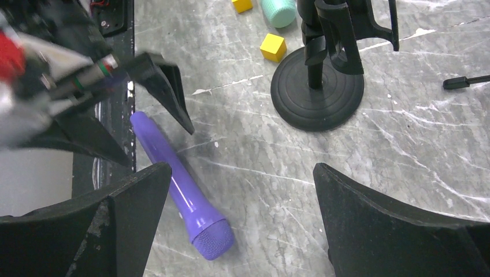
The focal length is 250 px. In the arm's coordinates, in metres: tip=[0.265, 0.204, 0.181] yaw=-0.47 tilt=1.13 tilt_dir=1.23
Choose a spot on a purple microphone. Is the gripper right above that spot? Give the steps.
Purple microphone: pixel (211, 238)
Spot straight below the gripper: (284, 185)
Error right in the image ≈ -0.076 m
Error up in the image ≈ -0.060 m
Image right, in the arm's axes = (cos(yaw), sin(yaw)) = (cos(-0.47), sin(-0.47)) = (0.892, -0.453)
Image up, in the arm's axes = (-sin(yaw), cos(yaw)) = (0.453, 0.892)
Move = error right * image right + error up * image up = -0.076 * (0.892, -0.453) + (-0.060) * (0.453, 0.892) = (-0.095, -0.019) m
New position = tip + move = (0.265, 0.204) + (-0.095, -0.019) = (0.170, 0.185) m
Distance to move = sqrt((-0.095)^2 + (-0.019)^2) = 0.097 m
Lined up (within 0.02 m)? 0.097 >= 0.02, so no
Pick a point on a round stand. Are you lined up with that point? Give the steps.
Round stand: pixel (315, 109)
Spot straight below the gripper: (284, 185)
Error right in the image ≈ 0.044 m
Error up in the image ≈ 0.087 m
Image right, in the arm's axes = (cos(yaw), sin(yaw)) = (cos(-0.47), sin(-0.47)) = (0.892, -0.453)
Image up, in the arm's axes = (-sin(yaw), cos(yaw)) = (0.453, 0.892)
Move = error right * image right + error up * image up = 0.044 * (0.892, -0.453) + 0.087 * (0.453, 0.892) = (0.079, 0.058) m
New position = tip + move = (0.265, 0.204) + (0.079, 0.058) = (0.344, 0.262) m
Distance to move = sqrt(0.079^2 + 0.058^2) = 0.098 m
Lined up (within 0.02 m)? 0.098 >= 0.02, so no
